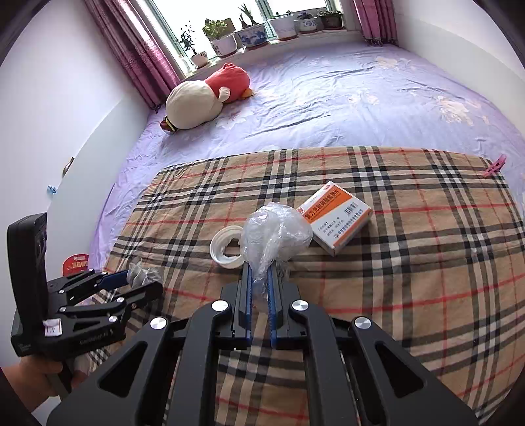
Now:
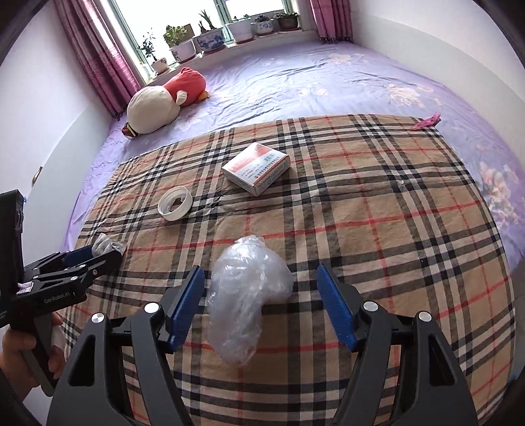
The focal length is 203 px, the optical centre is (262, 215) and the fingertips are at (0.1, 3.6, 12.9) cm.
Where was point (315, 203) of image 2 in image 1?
[396, 275]
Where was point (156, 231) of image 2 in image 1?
[207, 277]
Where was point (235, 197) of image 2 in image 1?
[306, 252]
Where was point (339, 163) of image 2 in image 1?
[420, 220]
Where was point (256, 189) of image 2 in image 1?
[335, 250]
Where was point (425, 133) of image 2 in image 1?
[494, 182]
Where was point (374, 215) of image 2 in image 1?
[447, 291]
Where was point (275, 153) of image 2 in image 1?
[357, 204]
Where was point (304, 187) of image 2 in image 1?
[385, 251]
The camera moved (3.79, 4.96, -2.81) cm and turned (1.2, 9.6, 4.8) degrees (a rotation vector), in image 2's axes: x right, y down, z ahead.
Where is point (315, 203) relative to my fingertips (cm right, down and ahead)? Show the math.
Same point in image 1: (396, 275)
Lens distortion: too large to triangulate
Depth ≈ 16.6 cm
Right of the camera ≈ 4.5 cm
Down from the camera ≈ -1.0 cm
From the fingertips = (right, down, depth) - fingertips = (4.5, -1.0, 16.6) - (0.1, 3.6, 12.9) = (4.4, -4.6, 3.7) cm
Between the fingers? no
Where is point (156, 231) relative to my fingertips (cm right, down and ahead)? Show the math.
Same point in image 1: (207, 277)
Lens distortion: significant, but it mostly cancels in the depth
With the camera's turn undone = (207, 277) rotated by (-1.2, -9.6, -4.8) degrees = (174, 292)
Disparity in y = 292 - 231 = 61 px
Pixels from centre = 292 - 215 = 77 px
Depth = (focal length × move down - pixels from centre × move ahead) / disparity = (203 × 4.96 - 77 × (-2.81)) / 61 = (1006.88 - (-216.37)) / 61 = 1223.25 / 61 = 20.1 cm
Right of the camera ≈ -11.6 cm
Down from the camera ≈ 1.7 cm
From the fingertips = (right, down, depth) - fingertips = (-11.6, 1.7, 20.1) - (0.1, 3.6, 12.9) = (-11.7, -1.9, 7.2) cm
Between the fingers? no
